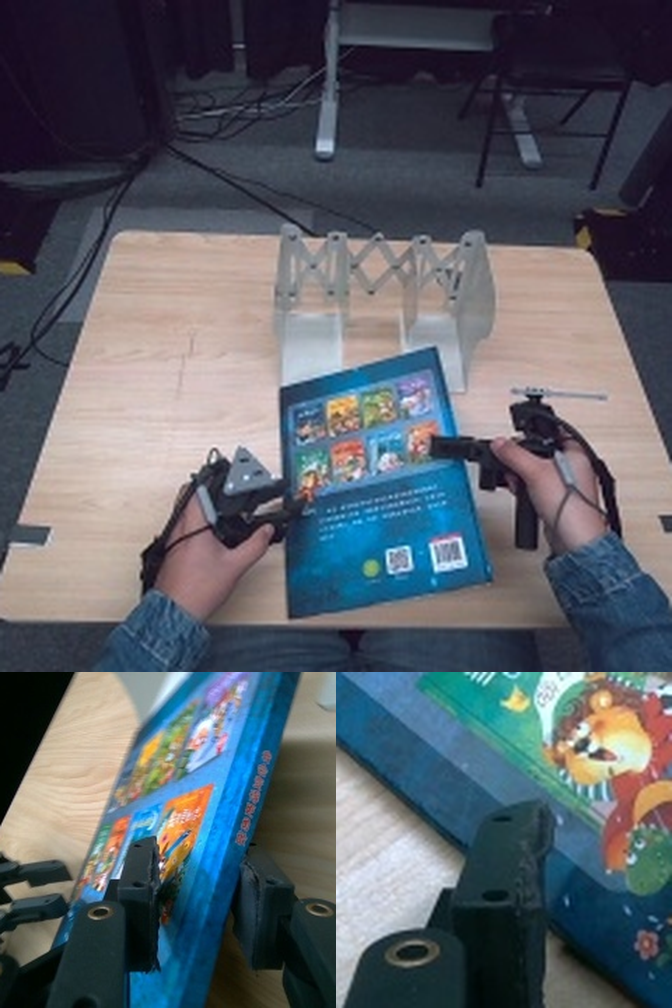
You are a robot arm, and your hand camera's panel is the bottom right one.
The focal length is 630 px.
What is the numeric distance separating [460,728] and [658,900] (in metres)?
0.057

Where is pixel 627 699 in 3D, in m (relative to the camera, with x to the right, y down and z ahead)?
(0.027, -0.031, 0.135)

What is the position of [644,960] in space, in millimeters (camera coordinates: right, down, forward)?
(26, 22, 112)

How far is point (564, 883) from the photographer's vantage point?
120mm

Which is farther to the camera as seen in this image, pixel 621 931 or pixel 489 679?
pixel 489 679

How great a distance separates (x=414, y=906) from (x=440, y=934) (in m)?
0.046

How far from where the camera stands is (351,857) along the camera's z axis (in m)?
0.127

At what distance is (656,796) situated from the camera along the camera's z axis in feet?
0.406

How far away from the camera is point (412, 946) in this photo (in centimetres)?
7.6

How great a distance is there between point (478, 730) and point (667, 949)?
2.42 inches

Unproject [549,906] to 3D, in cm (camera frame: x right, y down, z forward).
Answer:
(0.9, 1.3, 11.9)

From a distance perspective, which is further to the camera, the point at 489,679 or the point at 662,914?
the point at 489,679

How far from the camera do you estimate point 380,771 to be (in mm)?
135

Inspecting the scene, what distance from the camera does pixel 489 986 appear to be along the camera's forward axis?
78mm

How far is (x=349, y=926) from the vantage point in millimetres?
120

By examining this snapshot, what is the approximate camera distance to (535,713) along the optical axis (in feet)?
0.449

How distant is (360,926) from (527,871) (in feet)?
0.156

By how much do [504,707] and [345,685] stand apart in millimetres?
36

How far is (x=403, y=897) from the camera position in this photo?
123 mm

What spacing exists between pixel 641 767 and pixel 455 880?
4.5 centimetres
